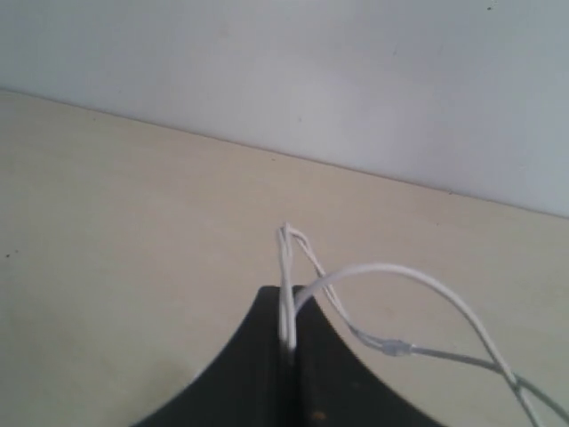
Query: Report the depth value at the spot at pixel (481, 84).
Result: 34 cm
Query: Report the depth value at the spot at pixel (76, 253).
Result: 39 cm
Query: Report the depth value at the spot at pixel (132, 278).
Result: 36 cm
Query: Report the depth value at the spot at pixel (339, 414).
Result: 6 cm
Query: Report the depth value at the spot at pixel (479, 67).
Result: 34 cm
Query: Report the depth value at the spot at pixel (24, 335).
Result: 32 cm
